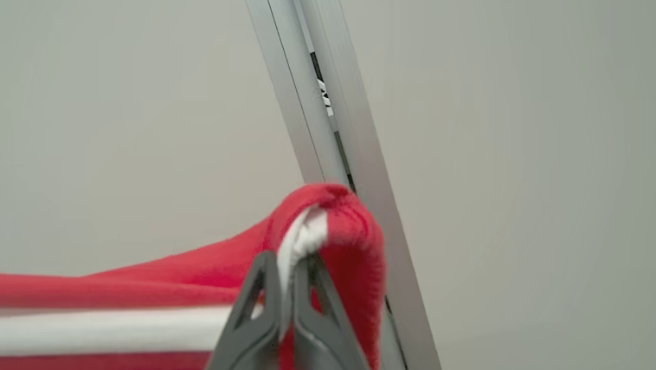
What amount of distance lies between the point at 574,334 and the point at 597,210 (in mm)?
108

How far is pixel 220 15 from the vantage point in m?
0.375

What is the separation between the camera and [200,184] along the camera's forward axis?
1.337 ft

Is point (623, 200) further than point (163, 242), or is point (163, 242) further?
point (163, 242)

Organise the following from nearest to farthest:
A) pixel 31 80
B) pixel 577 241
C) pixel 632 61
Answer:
pixel 632 61 < pixel 577 241 < pixel 31 80

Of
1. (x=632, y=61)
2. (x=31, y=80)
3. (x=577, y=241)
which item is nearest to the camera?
(x=632, y=61)

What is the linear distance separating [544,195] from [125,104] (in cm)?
38.4

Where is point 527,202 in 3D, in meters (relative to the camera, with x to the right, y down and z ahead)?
(0.158, 0.014, 0.363)

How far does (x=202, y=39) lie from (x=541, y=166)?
30.5 cm

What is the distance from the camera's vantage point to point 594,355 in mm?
379

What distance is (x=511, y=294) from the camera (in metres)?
0.381

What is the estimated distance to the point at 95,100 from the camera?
0.411m

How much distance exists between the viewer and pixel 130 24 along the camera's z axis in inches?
15.35

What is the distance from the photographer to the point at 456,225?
1.238 ft

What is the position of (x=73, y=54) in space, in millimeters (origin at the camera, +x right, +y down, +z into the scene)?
(-255, -131, 404)

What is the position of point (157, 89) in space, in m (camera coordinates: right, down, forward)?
(-0.164, -0.091, 0.397)

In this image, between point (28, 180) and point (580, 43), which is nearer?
point (580, 43)

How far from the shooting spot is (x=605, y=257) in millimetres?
361

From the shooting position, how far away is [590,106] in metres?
0.338

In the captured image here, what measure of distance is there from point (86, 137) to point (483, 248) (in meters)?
0.393

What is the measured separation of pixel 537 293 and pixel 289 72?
28.1 cm

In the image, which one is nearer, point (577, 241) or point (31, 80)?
point (577, 241)

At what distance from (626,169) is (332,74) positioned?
236mm
